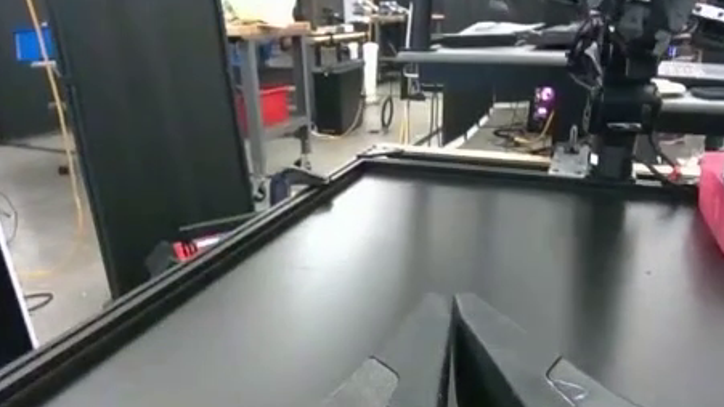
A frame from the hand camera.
Input: The spot at [300, 213] and the spot at [124, 16]: how much farther off is the second one?
1: 0.34 m 2: 1.55 m 3: 0.94 m 4: 0.57 m
Output: 3
Input: Find out if the spot at [281, 87] is farther than 2 m from the camera
1: Yes 2: No
Output: 1
Input: dist the spot at [300, 213] to the spot at [124, 16]?
1: 2.49 m 2: 4.92 m 3: 1.26 m 4: 9.75 m
Output: 3
Input: camera to the spot at [230, 225] distance pls
1: 0.81 m 2: 1.69 m
Output: 2
Input: Would you say the spot at [604, 87] lies more than 0.84 m from where the camera is?
1: No 2: Yes
Output: 1
Input: What distance is the spot at [82, 55] from the camera at?
1: 0.86 m 2: 1.52 m
Output: 2
Input: Find the depth of the spot at [116, 210].
1: 1.67 m 2: 3.36 m
Output: 1
